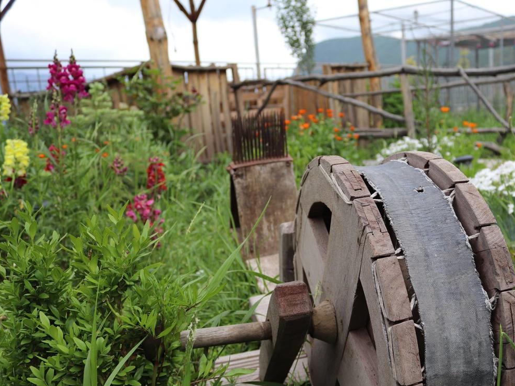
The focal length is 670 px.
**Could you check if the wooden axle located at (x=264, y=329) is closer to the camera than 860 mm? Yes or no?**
No

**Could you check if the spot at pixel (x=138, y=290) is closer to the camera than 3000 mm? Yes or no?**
Yes

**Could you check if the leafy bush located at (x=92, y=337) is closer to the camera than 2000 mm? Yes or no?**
Yes

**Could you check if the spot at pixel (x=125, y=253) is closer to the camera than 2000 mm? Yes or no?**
Yes

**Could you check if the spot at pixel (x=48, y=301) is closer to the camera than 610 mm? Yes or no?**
No

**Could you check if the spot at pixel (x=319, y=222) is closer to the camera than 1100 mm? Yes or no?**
No

